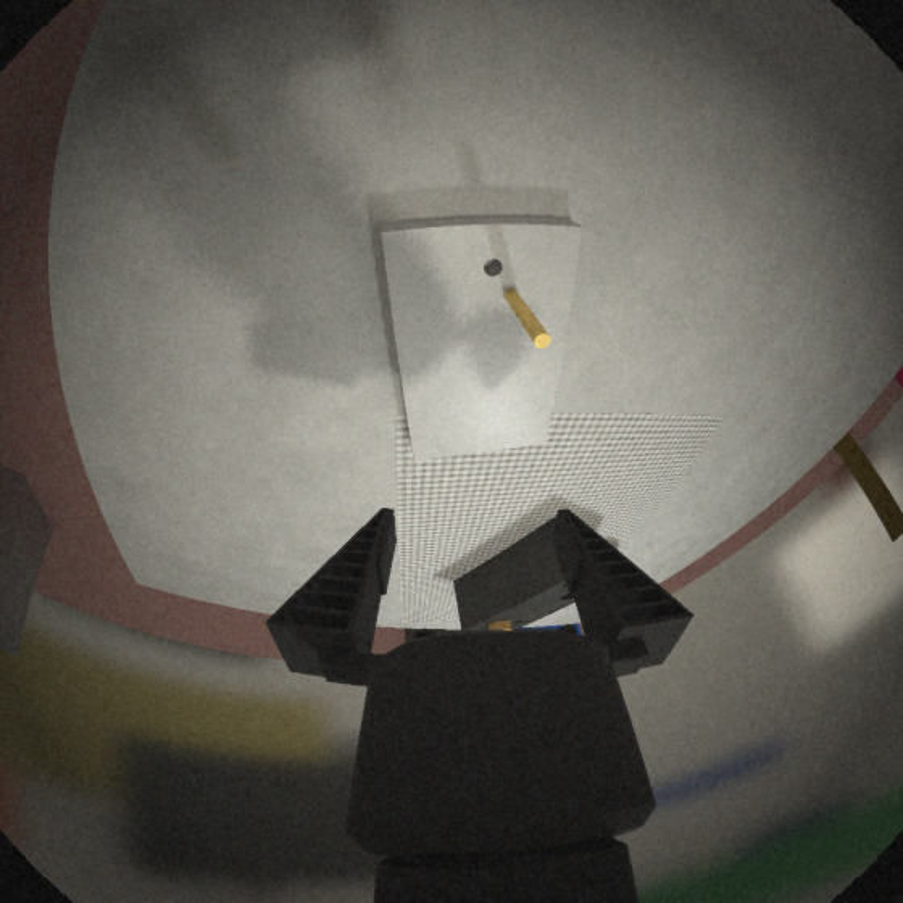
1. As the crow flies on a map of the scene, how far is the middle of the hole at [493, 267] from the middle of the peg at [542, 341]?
2.1 cm
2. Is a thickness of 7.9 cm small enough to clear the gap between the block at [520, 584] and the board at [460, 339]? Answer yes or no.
Yes
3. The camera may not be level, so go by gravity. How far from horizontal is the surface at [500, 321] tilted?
0°
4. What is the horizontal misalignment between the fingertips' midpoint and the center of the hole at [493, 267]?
7.5 cm
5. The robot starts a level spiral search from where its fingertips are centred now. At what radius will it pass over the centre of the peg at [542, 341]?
6.6 cm
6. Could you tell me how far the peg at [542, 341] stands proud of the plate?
5.4 cm
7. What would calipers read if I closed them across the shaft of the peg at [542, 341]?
0.8 cm
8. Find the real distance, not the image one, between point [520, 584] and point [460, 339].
32.9 cm
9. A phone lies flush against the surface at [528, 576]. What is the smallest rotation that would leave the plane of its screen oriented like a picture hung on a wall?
0°
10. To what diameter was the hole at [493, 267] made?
1.1 cm
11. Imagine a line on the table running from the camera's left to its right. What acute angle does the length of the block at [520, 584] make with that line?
51°
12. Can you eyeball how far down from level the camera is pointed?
42°
